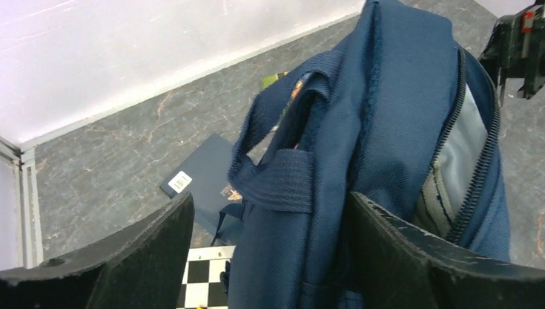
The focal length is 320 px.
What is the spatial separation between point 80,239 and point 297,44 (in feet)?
2.047

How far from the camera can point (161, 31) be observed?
26.13 inches

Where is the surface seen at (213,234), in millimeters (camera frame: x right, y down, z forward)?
(-102, 138, 550)

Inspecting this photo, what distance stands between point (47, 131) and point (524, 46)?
0.870 metres

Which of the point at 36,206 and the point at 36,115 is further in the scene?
the point at 36,115

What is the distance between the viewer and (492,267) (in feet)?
0.215

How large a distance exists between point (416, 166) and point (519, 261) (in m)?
0.508

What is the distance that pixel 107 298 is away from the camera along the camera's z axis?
0.071m

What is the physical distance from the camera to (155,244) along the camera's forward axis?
99 mm

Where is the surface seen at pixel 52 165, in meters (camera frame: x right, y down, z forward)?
(-0.466, 0.023, 0.675)

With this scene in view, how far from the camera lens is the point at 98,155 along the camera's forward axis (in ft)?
2.212

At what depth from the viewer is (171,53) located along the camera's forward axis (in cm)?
71.1

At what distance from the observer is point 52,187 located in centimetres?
64.6

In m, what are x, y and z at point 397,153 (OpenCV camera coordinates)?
(0.054, 0.000, 0.136)

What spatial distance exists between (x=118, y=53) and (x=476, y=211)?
2.296ft

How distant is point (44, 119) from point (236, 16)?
481 mm

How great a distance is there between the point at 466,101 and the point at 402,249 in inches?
4.02

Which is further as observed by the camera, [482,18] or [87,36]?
[482,18]

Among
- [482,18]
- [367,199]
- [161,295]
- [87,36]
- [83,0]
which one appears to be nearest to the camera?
[161,295]

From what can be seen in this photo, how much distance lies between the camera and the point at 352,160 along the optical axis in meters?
0.137

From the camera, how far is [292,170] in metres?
0.131

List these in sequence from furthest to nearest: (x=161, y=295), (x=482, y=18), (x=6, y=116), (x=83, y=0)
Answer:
1. (x=482, y=18)
2. (x=6, y=116)
3. (x=83, y=0)
4. (x=161, y=295)

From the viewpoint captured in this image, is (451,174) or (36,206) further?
(36,206)
